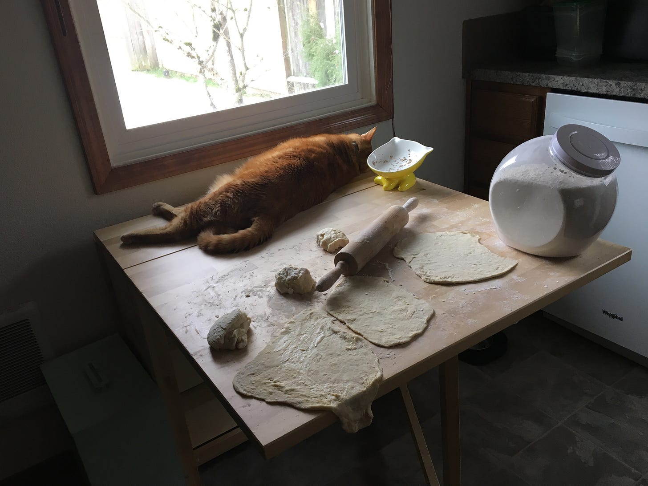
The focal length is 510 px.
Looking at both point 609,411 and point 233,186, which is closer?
point 233,186

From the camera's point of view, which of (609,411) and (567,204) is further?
(609,411)

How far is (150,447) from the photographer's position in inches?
54.1

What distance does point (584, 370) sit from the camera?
1888mm

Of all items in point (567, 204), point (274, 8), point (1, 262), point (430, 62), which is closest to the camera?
point (567, 204)

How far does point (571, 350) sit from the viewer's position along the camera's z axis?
1.99 metres

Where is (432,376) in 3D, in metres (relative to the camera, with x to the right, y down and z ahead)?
(0.41, 0.51, 1.95)

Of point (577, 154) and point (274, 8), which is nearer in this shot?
point (577, 154)

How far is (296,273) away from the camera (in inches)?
42.1

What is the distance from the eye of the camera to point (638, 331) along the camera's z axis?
5.86 ft

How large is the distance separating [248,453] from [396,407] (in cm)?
53

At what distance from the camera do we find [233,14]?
1.56 meters

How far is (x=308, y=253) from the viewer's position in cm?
125

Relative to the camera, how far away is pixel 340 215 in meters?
1.43

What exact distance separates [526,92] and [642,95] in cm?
42

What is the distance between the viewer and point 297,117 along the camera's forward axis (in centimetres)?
174

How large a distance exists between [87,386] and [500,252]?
44.9 inches

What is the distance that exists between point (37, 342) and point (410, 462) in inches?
46.1

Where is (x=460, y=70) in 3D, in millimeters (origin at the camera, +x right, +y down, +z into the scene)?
(551, -698, 2066)

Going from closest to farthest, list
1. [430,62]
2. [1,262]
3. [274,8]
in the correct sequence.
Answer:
[1,262], [274,8], [430,62]

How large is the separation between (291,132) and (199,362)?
38.8 inches

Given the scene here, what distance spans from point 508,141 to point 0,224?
1735mm

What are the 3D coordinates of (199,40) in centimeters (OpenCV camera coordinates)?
(-37, -60, 153)
